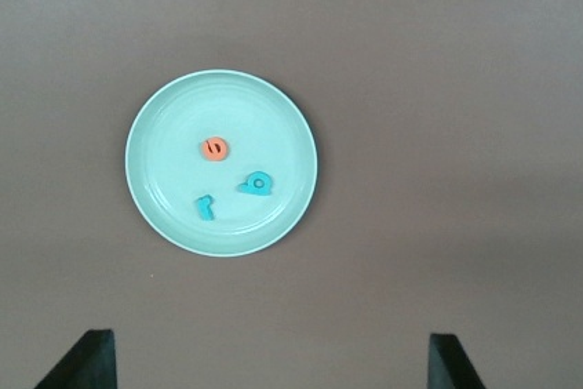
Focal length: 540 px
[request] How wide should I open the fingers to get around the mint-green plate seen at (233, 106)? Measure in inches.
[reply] The mint-green plate seen at (233, 106): about 7.8 in.
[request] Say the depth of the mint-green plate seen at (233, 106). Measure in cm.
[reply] Looks like 56.2 cm.
